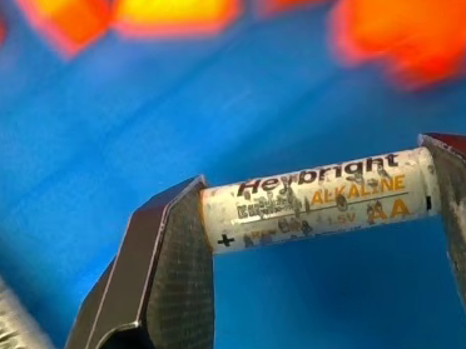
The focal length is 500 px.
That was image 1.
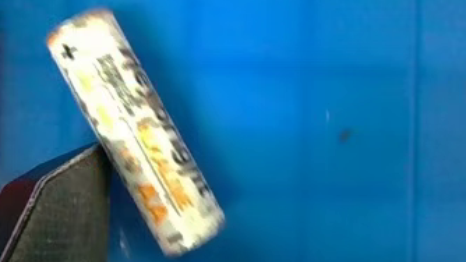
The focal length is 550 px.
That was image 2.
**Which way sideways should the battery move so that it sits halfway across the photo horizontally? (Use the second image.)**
right

